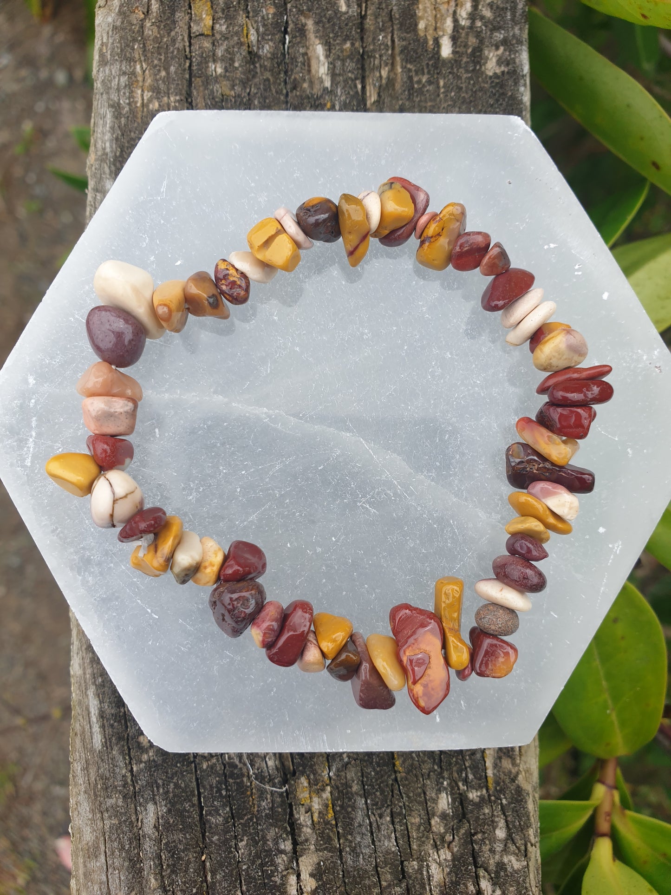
Range to the yellow stone chip bead @ column 451, row 619?
around 11.7 cm

Quick check: how far is the cream stone bead @ column 129, row 294 from the red stone chip bead @ column 368, row 680?
around 6.2 cm

How far is the red stone chip bead @ column 368, row 680 from where the picture was taken?
around 11.5 cm

How far away from the viewer does the polished stone bead @ column 421, row 654 sit?
around 11.4 cm

How far away does the mookaite jasper bracelet sit from the point where this was shot?
around 11.8 cm

